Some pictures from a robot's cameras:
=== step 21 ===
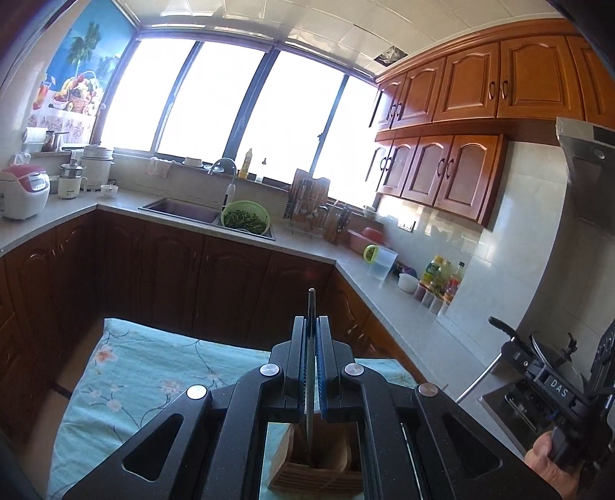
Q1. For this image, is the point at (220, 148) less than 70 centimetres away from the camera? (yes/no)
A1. No

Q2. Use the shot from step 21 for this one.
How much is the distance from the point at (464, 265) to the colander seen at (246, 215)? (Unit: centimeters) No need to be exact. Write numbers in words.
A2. One hundred twenty-five centimetres

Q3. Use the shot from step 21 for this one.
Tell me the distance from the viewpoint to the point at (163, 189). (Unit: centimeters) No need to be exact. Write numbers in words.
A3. One hundred thirty-six centimetres

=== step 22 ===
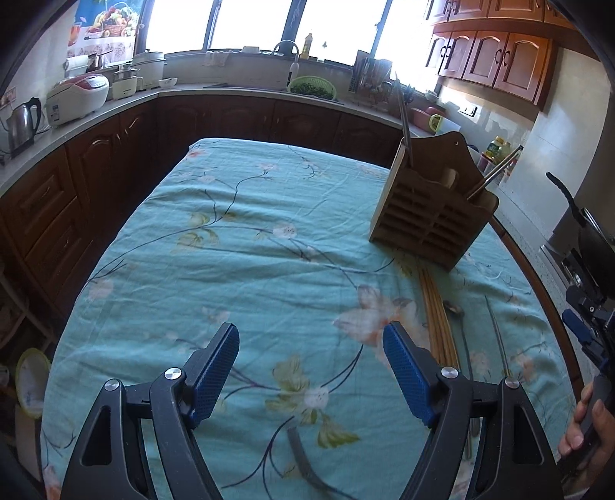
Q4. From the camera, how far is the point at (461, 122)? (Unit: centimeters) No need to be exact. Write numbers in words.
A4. One hundred twenty-three centimetres

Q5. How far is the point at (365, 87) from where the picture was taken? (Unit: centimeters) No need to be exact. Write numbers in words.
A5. One hundred twenty centimetres

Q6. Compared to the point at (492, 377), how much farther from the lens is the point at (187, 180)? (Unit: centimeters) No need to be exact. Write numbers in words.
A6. Thirteen centimetres

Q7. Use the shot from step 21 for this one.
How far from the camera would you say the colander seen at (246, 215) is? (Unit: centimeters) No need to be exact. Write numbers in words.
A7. One hundred thirty-seven centimetres

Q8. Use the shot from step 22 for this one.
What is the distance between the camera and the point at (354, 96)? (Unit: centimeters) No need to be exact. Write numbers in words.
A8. One hundred twenty-eight centimetres

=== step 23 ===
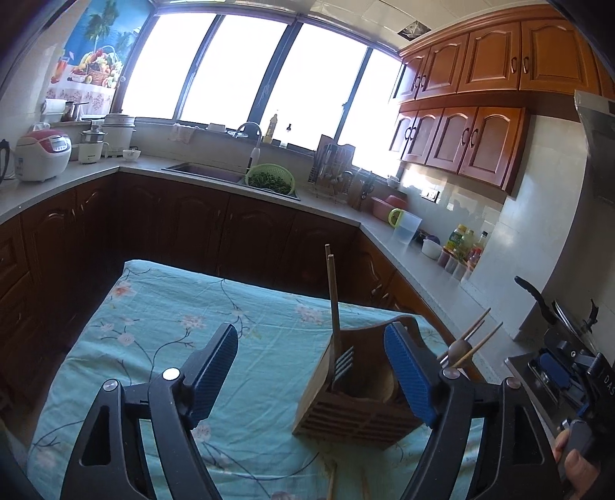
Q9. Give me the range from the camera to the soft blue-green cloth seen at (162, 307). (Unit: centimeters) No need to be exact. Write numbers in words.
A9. Thirty-three centimetres

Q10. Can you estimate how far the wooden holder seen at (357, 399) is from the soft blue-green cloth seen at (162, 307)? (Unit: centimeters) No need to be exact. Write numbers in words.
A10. Thirty-three centimetres

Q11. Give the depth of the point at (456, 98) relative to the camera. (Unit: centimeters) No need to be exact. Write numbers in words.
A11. Eighty-three centimetres

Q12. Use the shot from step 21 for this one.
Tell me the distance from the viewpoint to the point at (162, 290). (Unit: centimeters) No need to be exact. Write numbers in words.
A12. One hundred eleven centimetres

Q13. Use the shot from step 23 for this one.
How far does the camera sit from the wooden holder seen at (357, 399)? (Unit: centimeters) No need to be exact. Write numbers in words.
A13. Eighteen centimetres

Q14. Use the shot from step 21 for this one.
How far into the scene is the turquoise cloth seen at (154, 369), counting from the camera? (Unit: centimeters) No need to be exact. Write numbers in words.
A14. Thirty-four centimetres

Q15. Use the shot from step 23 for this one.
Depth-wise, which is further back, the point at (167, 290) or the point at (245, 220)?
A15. The point at (245, 220)

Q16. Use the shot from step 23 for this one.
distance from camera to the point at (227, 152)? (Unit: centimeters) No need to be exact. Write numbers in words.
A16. One hundred forty-two centimetres

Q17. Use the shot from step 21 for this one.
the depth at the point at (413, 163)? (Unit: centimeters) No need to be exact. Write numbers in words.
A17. One hundred twenty centimetres

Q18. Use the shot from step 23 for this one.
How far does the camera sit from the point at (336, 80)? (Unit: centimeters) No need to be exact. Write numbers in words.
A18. One hundred forty-four centimetres

